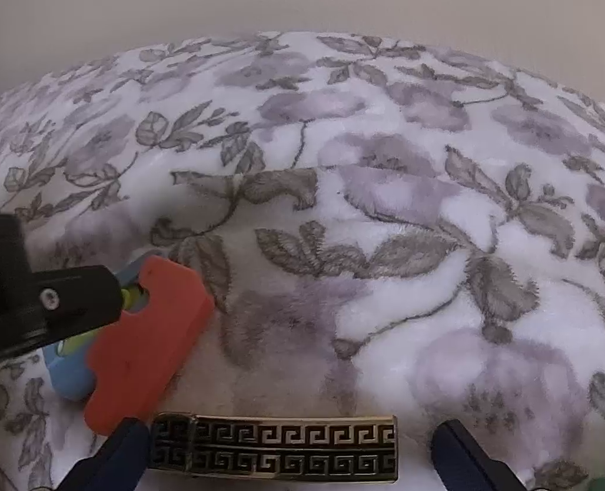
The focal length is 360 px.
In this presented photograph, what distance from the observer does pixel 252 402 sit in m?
0.12

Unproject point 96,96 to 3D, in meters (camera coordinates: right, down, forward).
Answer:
(-0.201, -0.163, 0.304)

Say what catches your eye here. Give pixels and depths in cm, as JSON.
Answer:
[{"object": "gold-and-black Greek-key patterned bar", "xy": [275, 450], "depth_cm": 9.4}]

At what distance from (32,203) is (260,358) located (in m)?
0.22

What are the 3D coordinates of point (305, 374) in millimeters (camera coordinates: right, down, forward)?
(1, 45, 122)

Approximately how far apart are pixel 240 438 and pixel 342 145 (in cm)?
15.4

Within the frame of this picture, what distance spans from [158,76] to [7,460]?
1.051 feet

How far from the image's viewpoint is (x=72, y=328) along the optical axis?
7.9cm

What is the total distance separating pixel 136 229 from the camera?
6.74 inches

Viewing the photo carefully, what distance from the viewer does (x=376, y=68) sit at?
0.25 meters

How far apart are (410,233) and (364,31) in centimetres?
25.1

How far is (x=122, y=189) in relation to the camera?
7.73 inches

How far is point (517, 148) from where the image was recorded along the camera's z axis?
18.6 centimetres

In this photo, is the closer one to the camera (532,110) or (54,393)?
(54,393)

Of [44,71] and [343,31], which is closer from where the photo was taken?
[343,31]

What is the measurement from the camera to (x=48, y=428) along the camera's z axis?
114 millimetres

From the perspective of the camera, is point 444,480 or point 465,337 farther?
point 465,337

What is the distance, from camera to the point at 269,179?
172mm
